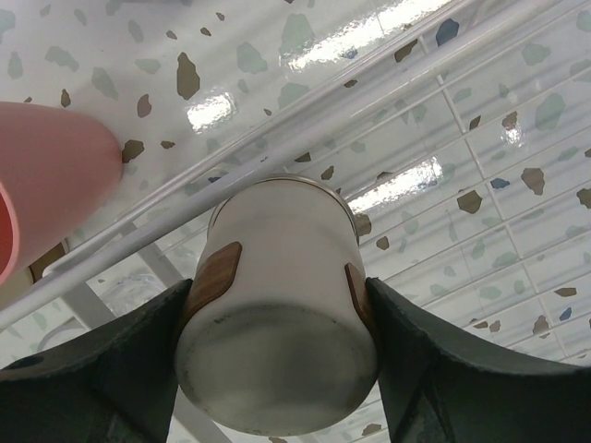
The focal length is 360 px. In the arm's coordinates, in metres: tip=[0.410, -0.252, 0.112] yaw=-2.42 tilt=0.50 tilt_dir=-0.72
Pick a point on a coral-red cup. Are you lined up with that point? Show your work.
Coral-red cup: at (46, 194)
Where the gripper would land: (281, 283)
Error right in the picture ≈ -0.097 m
Error up in the picture ≈ 0.033 m
Picture right, in the arm's axes = (cos(yaw), sin(yaw)) = (cos(-2.42), sin(-2.42)) = (-0.751, -0.661)
Picture up, in the arm's axes = (-sin(yaw), cos(yaw)) = (0.661, -0.751)
Move = error right × picture right + error up × picture up = -0.097 × (-0.751, -0.661) + 0.033 × (0.661, -0.751) = (0.095, 0.039) m
Goal = tip + move = (0.410, -0.252) + (0.095, 0.039) = (0.505, -0.213) m
Length of the move = √(0.095² + 0.039²) = 0.103 m
Lined up (within 0.02 m)? 0.103 ≥ 0.02, so no
